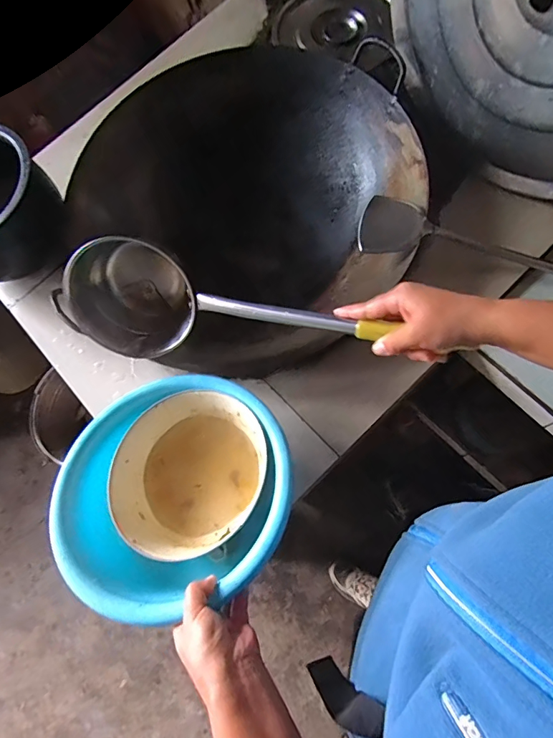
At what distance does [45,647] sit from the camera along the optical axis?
1.368 m

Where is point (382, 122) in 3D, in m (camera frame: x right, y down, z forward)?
(0.177, -0.411, 0.709)

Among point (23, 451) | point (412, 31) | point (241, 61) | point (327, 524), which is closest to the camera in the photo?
point (412, 31)

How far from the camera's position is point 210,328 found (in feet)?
2.245

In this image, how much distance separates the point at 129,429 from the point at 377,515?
0.957m

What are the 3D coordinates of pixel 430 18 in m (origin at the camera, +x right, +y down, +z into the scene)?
(0.216, -0.493, 0.597)

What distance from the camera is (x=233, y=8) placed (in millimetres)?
881

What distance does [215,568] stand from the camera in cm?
52.5

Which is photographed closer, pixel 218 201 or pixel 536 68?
pixel 536 68

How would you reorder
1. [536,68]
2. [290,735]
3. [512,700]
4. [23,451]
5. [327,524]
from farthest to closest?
[23,451] > [327,524] > [536,68] > [290,735] > [512,700]

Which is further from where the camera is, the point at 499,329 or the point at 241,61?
the point at 241,61

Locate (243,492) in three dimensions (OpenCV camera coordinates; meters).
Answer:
(-0.043, 0.165, 0.565)

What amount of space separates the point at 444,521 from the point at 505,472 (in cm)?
65.5

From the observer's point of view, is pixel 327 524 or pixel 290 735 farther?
pixel 327 524

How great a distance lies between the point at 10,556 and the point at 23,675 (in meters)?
0.368

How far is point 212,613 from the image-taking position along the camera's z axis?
0.393 metres

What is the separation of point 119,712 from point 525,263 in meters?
1.598

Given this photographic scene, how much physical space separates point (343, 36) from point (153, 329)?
0.627 metres

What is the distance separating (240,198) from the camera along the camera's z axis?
809mm

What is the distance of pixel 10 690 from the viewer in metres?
1.329

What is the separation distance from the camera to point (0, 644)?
1.386m

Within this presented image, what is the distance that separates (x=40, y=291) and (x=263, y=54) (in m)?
0.595

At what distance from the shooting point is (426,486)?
123.1 centimetres
